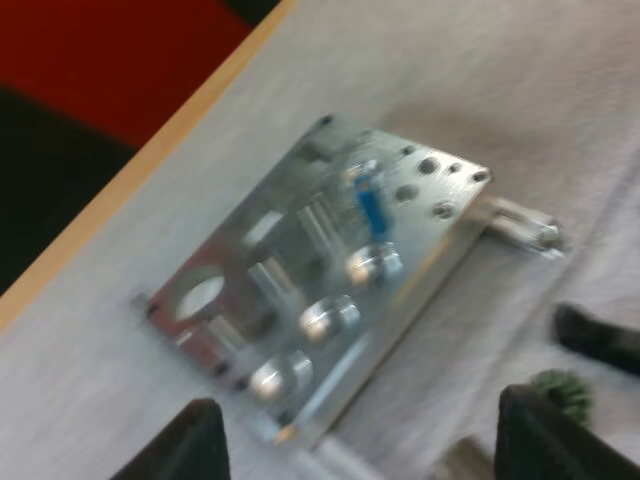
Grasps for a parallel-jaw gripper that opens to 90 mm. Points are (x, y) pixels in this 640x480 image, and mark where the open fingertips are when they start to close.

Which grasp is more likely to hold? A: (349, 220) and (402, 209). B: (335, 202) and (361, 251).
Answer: A

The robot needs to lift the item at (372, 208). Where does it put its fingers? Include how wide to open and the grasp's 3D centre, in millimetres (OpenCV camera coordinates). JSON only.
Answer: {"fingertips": [[352, 222], [398, 203]], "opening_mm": 36, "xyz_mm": [31, -28, 441]}

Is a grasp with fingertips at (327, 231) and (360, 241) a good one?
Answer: No

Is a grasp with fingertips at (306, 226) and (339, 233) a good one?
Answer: Yes

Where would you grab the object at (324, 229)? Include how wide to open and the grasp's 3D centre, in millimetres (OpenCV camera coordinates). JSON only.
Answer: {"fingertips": [[313, 252], [335, 200]], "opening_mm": 48, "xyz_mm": [-6, -19, 456]}

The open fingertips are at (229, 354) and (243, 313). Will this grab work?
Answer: Yes

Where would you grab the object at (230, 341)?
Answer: [[199, 371], [250, 293]]

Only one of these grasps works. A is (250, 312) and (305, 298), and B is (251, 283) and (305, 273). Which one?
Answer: B

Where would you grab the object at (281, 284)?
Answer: [[255, 279], [301, 270]]

